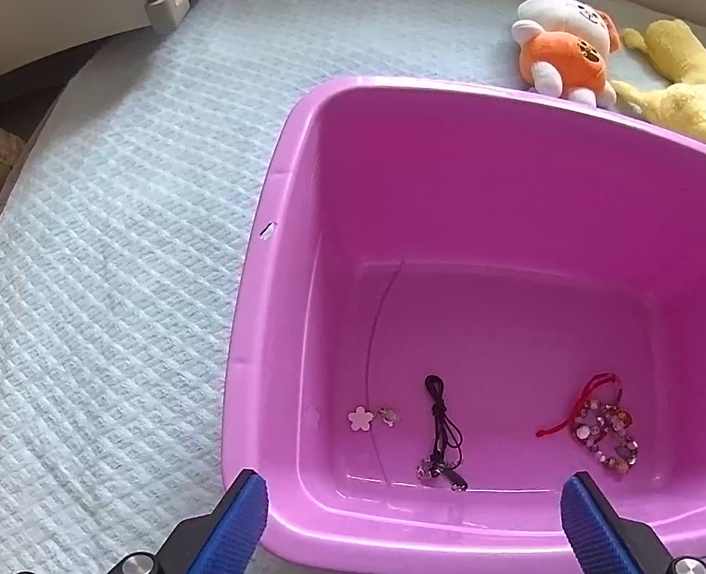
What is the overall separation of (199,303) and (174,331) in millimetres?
33

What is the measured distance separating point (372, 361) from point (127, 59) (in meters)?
0.577

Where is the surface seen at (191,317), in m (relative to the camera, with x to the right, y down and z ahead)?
(-0.147, 0.024, 0.390)

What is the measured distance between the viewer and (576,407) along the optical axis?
335mm

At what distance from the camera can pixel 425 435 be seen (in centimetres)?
34.0

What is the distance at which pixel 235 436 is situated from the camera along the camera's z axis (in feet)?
0.552

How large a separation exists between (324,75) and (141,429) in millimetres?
435

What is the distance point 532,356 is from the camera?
1.184 feet

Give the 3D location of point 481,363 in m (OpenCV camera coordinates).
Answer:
(0.107, 0.063, 0.361)

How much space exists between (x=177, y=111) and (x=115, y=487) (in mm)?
423

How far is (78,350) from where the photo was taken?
0.382m

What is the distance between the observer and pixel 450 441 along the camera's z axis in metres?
0.337

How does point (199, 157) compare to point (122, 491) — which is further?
point (199, 157)

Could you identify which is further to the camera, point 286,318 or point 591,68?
point 591,68

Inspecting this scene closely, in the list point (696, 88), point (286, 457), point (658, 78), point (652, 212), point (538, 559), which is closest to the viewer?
point (538, 559)

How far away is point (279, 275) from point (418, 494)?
0.219m

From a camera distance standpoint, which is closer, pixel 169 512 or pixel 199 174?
pixel 169 512

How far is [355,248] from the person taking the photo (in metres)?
0.381

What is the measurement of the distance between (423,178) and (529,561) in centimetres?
24.4

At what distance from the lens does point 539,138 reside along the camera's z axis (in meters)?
0.257

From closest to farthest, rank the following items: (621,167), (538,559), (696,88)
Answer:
(538,559) < (621,167) < (696,88)

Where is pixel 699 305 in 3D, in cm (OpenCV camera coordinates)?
(30.2, 0.4, 31.2)

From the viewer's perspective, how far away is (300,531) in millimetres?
152
